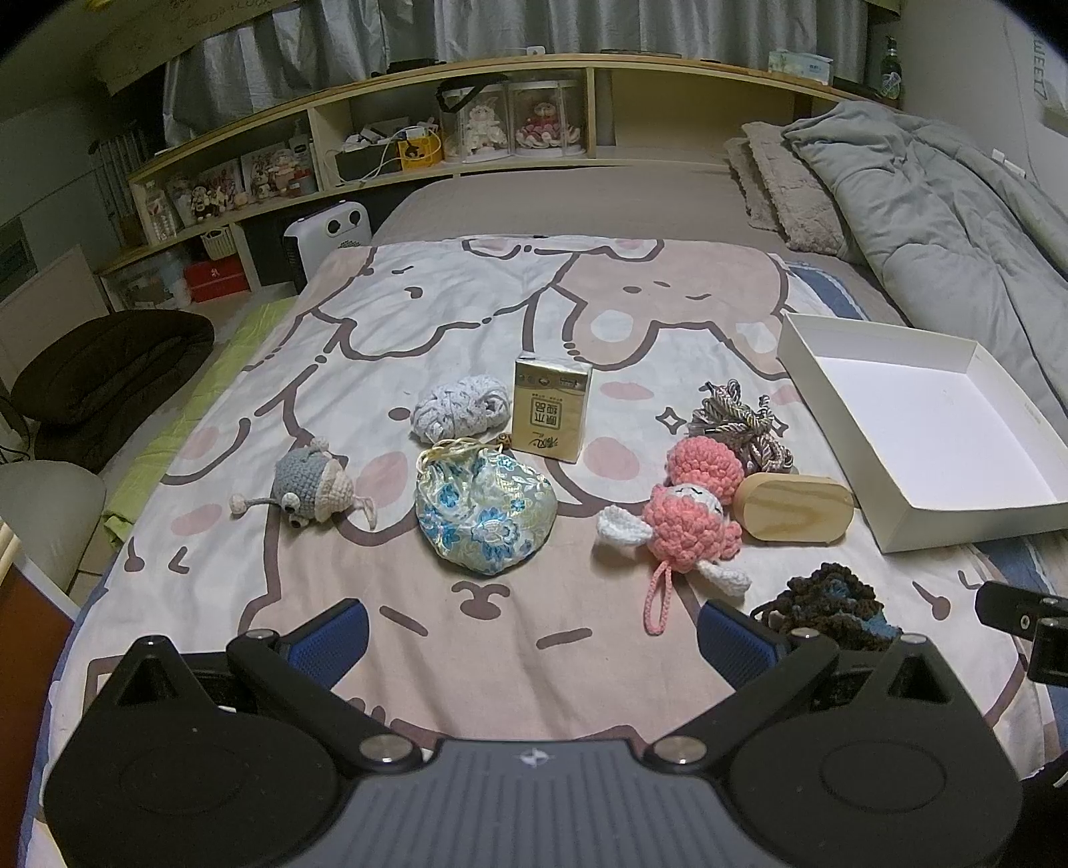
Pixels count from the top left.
Q1. If the photo were rotated 90 degrees counterclockwise, would the blue floral pouch appear below or above the pink crochet doll?
[A] above
[B] below
A1. B

Q2. A box must be placed so both the oval wooden block @ (x=795, y=508) and the grey crochet mouse are to its left in the image. Which one should it sit just beside, the grey crochet mouse or the oval wooden block @ (x=795, y=508)?
[A] the grey crochet mouse
[B] the oval wooden block
A2. B

Q3. Does the grey crochet mouse fall inside the right half of the frame?
[A] no
[B] yes
A3. A

Q4. With columns numbered from the right edge, is the column shift that would bring the oval wooden block @ (x=795, y=508) to the centre negative or positive?
[A] positive
[B] negative
A4. A

